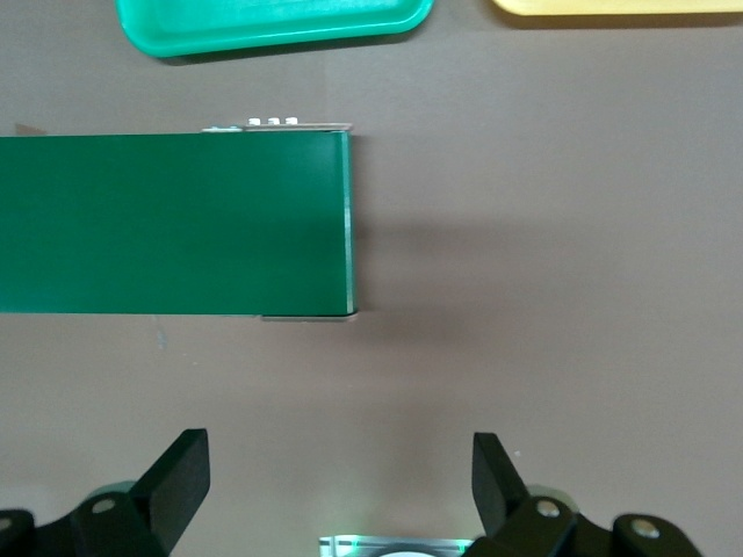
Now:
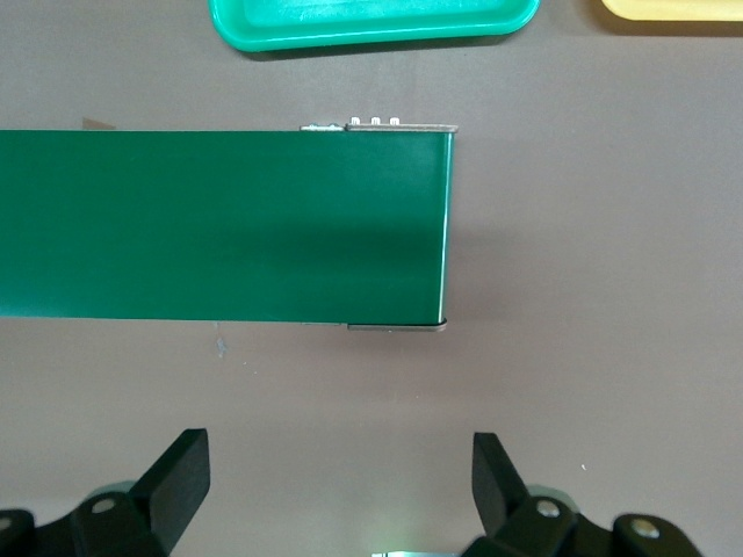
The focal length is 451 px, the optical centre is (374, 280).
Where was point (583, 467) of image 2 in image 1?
[517, 453]
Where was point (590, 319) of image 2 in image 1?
[512, 308]
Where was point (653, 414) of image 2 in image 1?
[581, 400]
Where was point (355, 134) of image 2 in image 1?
[253, 134]
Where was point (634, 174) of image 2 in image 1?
[545, 165]
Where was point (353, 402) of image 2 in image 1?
[290, 390]
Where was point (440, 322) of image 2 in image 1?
[350, 312]
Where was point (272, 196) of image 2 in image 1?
[181, 196]
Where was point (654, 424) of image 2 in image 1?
[583, 409]
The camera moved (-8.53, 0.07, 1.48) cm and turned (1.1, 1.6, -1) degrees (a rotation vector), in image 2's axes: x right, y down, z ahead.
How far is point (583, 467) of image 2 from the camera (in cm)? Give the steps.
Match in image 1: (517, 453)
Lens distortion: small
Without the rotation = (517, 453) rotated by (-1.1, -1.6, 1) degrees = (501, 464)
Parallax in x = 501 - 583 = -82 px
Pixels from centre = 501 - 374 = 127 px
Depth = (focal length * move right - pixels from centre * move ahead) / parallax = (451 * (-8.53) - 127 * 1.48) / (-82) = (-3847.03 - 187.96) / (-82) = -4034.99 / (-82) = 49.2 cm
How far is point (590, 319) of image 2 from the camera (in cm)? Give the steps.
Match in image 1: (512, 308)
Lens distortion: small
Without the rotation = (512, 308) rotated by (-1.1, -1.6, 1) degrees = (498, 319)
Parallax in x = 498 - 590 = -92 px
Pixels from centre = 498 - 374 = 124 px
Depth = (focal length * move right - pixels from centre * move ahead) / parallax = (451 * (-8.53) - 124 * 1.48) / (-92) = (-3847.03 - 183.52) / (-92) = -4030.55 / (-92) = 43.8 cm
